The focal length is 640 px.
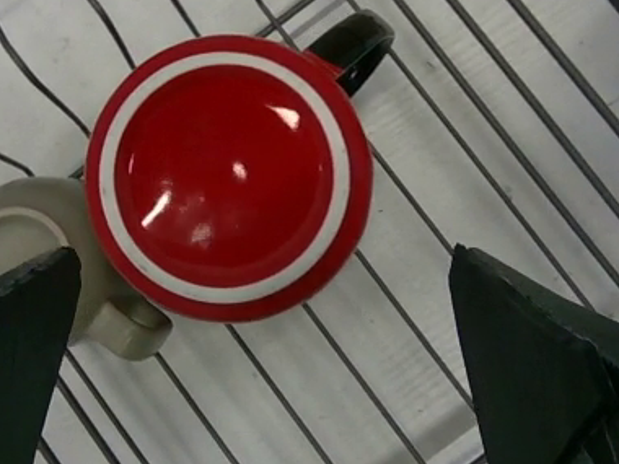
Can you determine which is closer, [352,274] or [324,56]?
[324,56]

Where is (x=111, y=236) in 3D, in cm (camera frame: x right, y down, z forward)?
(-5.5, 0.1, 17.5)

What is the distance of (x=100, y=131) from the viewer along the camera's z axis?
0.176 metres

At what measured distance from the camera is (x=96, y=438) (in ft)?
0.928

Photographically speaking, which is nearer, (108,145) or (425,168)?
(108,145)

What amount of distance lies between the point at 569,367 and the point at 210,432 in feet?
0.719

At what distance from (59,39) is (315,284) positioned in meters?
0.190

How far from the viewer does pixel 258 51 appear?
173 mm

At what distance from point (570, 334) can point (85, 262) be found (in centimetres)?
16.2

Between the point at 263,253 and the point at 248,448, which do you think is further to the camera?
the point at 248,448

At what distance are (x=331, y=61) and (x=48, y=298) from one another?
10.4 cm

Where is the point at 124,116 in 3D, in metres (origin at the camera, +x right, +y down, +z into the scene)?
(-0.051, -0.032, 0.174)

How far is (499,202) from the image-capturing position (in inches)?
10.93

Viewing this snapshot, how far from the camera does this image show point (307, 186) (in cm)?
17.3

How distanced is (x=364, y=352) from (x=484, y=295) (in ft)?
0.515

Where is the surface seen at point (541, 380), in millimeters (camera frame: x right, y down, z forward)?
(34, 22, 96)

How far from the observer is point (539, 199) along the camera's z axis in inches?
10.91

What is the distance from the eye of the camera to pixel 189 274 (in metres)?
0.174

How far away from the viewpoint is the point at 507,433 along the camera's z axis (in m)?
0.114

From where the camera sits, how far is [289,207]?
17.4 centimetres

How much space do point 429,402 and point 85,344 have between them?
0.153m
